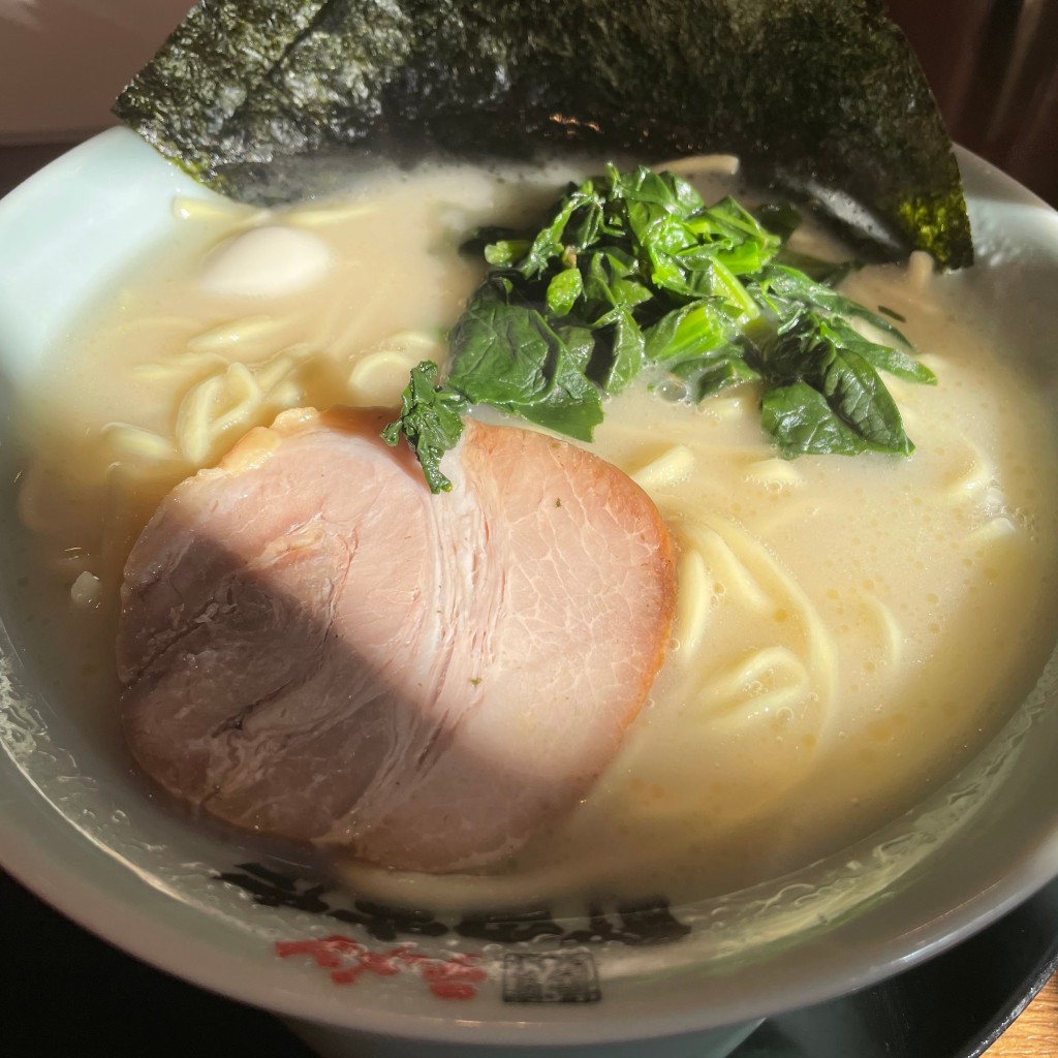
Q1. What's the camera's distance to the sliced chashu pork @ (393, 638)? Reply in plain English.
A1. Looks like 22.4 centimetres.

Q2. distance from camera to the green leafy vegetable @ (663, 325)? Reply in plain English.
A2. It's roughly 26.7 centimetres from the lens.

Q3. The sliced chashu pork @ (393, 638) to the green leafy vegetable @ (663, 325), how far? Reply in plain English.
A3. It comes to 8.6 centimetres.

